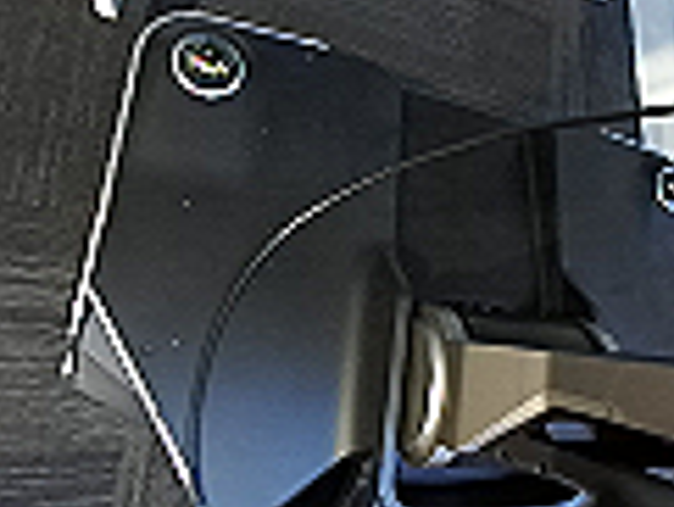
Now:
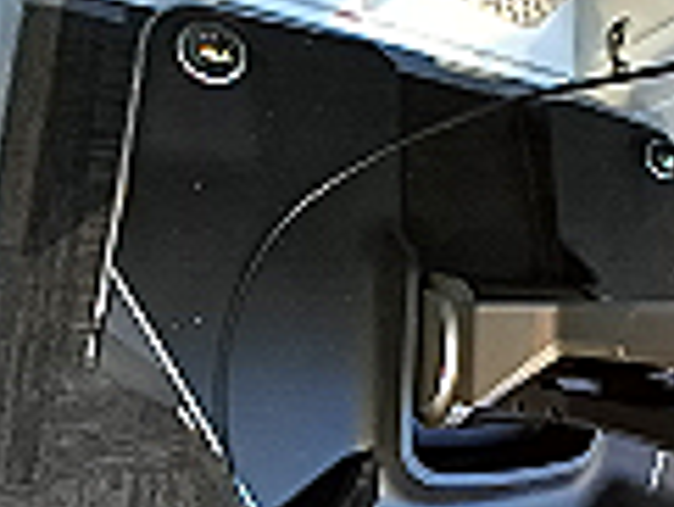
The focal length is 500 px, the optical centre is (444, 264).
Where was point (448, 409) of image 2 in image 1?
[431, 450]
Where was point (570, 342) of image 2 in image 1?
[560, 394]
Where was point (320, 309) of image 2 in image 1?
[305, 335]
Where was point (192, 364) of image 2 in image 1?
[165, 390]
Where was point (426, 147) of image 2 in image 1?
[427, 170]
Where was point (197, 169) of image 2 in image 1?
[186, 185]
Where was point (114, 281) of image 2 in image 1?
[90, 301]
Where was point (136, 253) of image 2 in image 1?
[115, 273]
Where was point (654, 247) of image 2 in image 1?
[659, 280]
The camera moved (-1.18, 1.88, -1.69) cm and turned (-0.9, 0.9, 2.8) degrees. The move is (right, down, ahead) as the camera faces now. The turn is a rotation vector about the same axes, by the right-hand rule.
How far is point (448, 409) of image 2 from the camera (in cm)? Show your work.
In image 1: (431, 450)
Lens distortion: small
Corrected for the turn = (431, 450) rotated by (0.9, -0.9, -2.8) degrees = (432, 442)
Parallax in y = 442 − 409 = 33 px
Pixels from centre = 442 − 264 = 178 px
Depth = (focal length × move down − pixels from centre × move ahead) ÷ parallax = (500 × 1.88 − 178 × (-1.69)) ÷ 33 = (940 − (-300.82)) ÷ 33 = 1240.82 ÷ 33 = 37.6 cm
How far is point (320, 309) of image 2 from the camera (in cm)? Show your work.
In image 1: (305, 335)
Lens distortion: small
Corrected for the turn = (305, 335) rotated by (0.9, -0.9, -2.8) degrees = (300, 334)
Parallax in y = 334 − 309 = 25 px
Pixels from centre = 334 − 264 = 70 px
Depth = (focal length × move down − pixels from centre × move ahead) ÷ parallax = (500 × 1.88 − 70 × (-1.69)) ÷ 25 = (940 − (-118.3)) ÷ 25 = 1058.3 ÷ 25 = 42.3 cm
